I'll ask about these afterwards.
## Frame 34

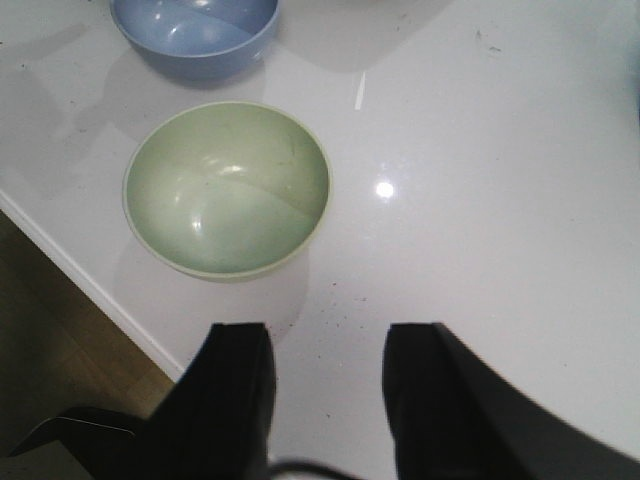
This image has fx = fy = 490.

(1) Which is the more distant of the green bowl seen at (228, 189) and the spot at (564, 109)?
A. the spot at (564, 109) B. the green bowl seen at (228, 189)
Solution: A
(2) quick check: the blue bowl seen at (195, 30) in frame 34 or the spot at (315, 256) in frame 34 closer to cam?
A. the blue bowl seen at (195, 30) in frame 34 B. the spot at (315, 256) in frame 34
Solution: B
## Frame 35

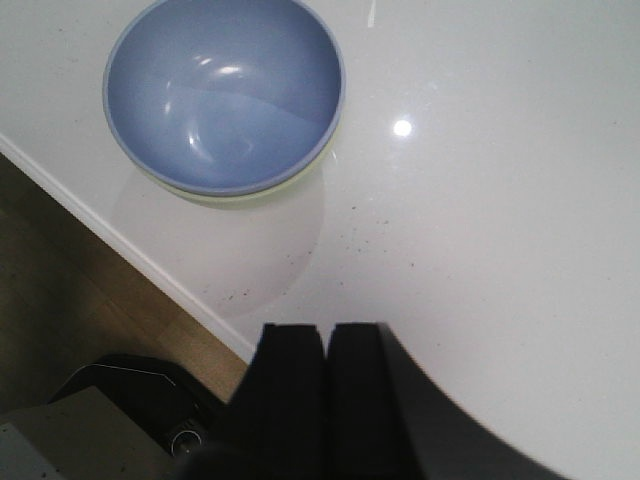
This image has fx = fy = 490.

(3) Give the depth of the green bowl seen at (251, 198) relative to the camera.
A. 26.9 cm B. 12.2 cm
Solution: A
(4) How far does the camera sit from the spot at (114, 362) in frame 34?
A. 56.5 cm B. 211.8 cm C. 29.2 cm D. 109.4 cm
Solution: D
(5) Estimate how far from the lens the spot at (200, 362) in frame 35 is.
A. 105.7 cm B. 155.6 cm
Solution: A
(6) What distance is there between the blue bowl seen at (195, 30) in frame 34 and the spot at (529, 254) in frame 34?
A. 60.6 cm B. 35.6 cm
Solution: B
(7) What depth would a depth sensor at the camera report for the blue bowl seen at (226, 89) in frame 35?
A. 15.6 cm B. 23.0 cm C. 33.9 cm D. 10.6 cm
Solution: C
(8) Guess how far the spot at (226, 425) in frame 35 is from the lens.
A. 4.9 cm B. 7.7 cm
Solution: B
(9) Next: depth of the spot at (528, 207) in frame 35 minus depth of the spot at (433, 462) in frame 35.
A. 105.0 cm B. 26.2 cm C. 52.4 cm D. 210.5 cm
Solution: B
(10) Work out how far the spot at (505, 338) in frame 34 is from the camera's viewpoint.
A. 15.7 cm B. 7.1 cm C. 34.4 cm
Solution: C
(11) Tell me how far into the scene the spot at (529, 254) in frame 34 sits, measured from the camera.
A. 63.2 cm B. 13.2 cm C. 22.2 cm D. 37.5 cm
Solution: D
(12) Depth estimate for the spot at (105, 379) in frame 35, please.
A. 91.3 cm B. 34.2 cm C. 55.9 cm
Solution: A
